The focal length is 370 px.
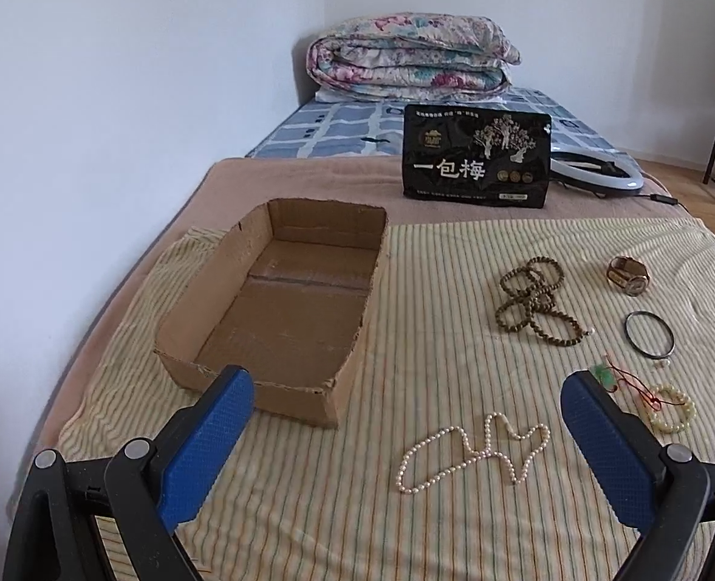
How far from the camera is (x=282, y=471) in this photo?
26.8 cm

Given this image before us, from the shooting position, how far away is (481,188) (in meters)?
0.546

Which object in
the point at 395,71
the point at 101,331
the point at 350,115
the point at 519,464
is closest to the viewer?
the point at 519,464

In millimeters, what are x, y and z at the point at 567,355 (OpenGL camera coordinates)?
(202, -67, -322)

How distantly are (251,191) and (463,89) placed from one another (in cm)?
91.6

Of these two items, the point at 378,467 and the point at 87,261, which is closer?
the point at 378,467

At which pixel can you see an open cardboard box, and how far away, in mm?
(280, 307), 398 mm

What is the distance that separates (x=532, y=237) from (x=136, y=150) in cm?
60.2

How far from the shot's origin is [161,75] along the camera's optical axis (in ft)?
1.592

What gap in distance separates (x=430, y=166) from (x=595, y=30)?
62.53 inches

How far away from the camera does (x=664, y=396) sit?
0.861 ft

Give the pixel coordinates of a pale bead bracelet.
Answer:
(673,407)

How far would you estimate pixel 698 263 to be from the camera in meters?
0.392

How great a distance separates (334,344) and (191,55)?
1.978 ft

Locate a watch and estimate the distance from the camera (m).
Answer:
[629, 275], 0.396 m

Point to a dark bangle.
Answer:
(650, 333)

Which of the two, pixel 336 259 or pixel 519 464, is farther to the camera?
pixel 336 259

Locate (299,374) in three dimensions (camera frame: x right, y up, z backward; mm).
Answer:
(-54, -76, -333)

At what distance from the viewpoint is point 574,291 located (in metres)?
0.386

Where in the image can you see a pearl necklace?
(475, 453)

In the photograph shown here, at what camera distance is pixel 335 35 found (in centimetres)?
103.0

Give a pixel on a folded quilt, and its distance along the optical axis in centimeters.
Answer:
(412, 58), 108.9 centimeters

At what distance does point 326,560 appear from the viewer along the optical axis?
0.210 meters
